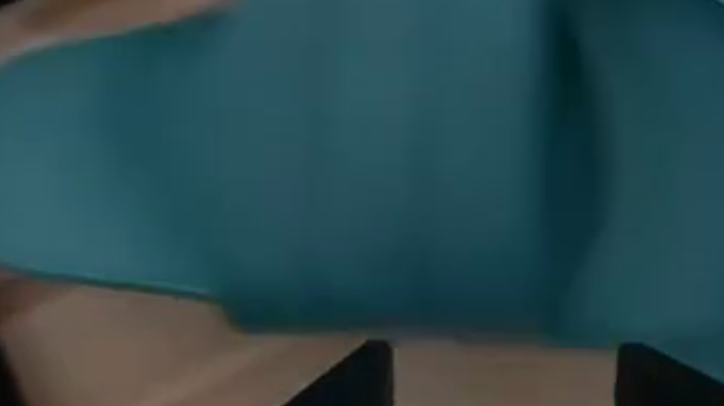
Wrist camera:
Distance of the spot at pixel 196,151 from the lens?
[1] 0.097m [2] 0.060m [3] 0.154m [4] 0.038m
[3] 0.154m
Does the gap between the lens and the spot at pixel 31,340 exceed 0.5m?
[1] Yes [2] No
[2] No
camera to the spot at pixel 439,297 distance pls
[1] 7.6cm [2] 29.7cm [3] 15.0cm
[3] 15.0cm
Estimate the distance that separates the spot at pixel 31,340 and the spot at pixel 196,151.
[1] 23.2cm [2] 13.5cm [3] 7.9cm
[2] 13.5cm
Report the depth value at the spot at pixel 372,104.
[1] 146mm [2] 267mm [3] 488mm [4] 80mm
[1] 146mm
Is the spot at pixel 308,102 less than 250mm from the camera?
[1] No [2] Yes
[2] Yes
